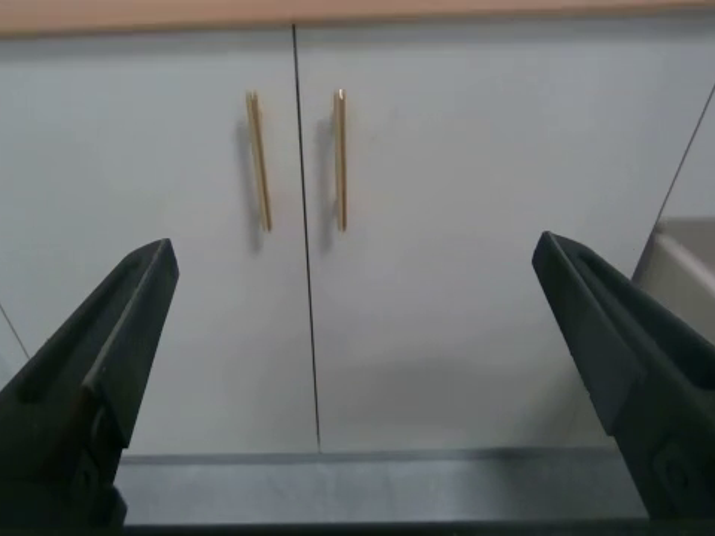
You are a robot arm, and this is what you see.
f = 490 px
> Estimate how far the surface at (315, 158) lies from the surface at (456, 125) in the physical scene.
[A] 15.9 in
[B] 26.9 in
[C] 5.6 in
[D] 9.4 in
[C] 5.6 in
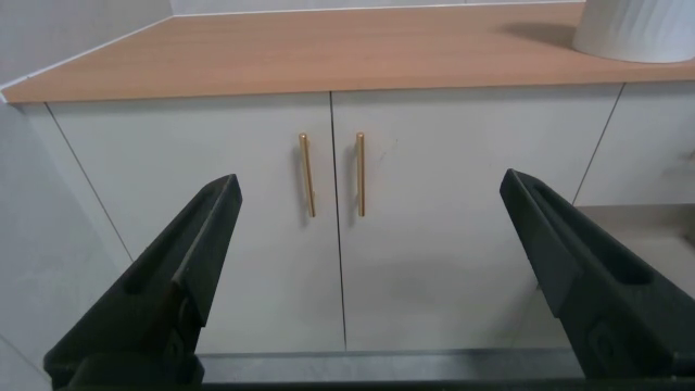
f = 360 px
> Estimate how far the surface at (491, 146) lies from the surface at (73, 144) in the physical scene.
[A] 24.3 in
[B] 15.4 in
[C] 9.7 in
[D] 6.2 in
[A] 24.3 in
